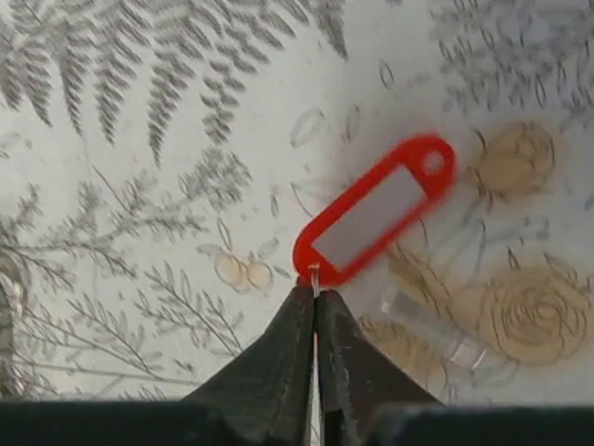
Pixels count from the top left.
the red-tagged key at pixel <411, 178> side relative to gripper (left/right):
Right
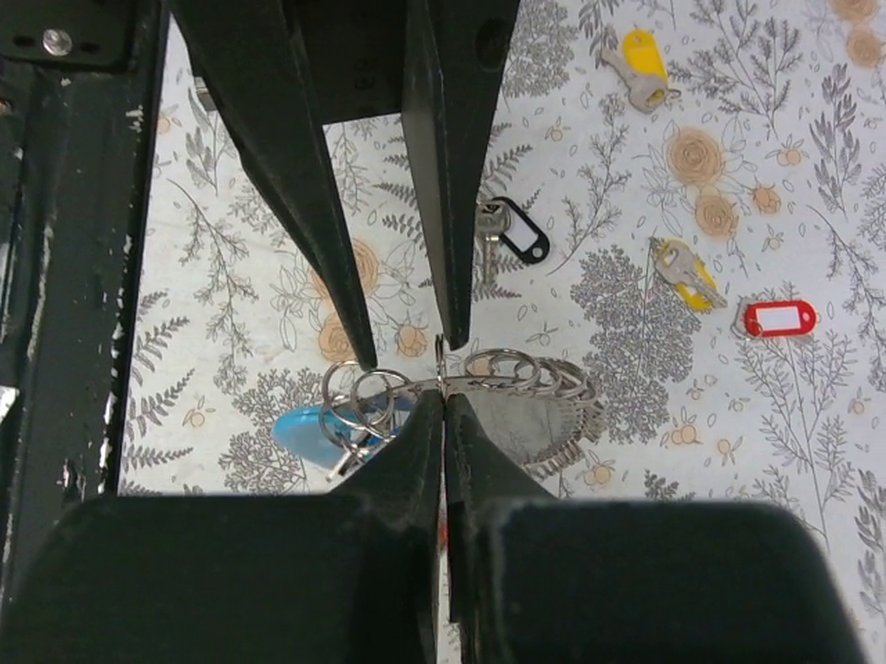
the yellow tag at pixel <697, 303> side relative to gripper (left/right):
Right
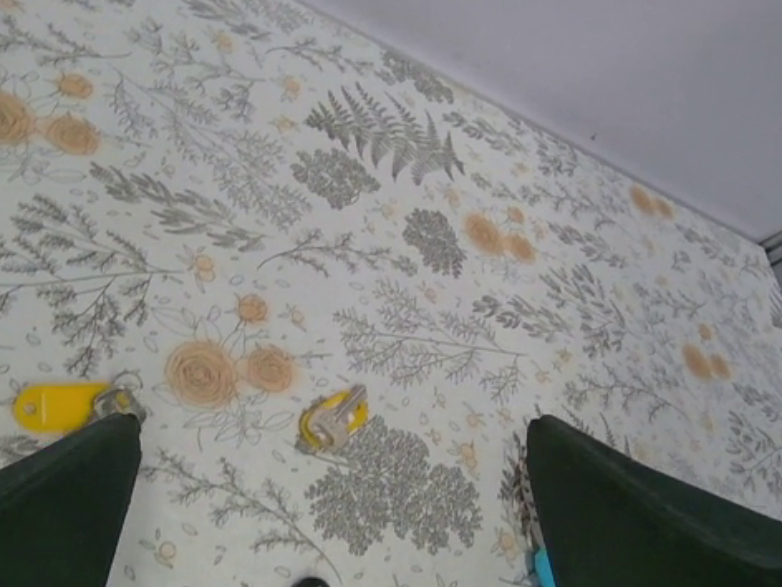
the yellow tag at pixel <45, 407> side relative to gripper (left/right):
Left
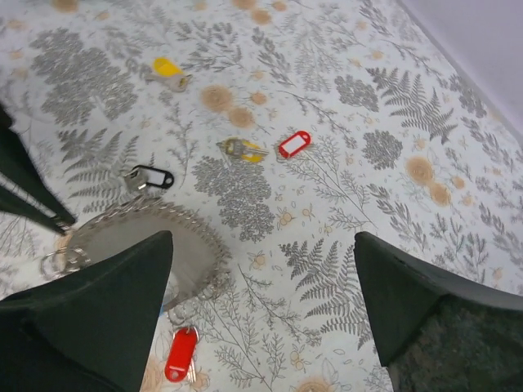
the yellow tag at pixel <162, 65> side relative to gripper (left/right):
Left
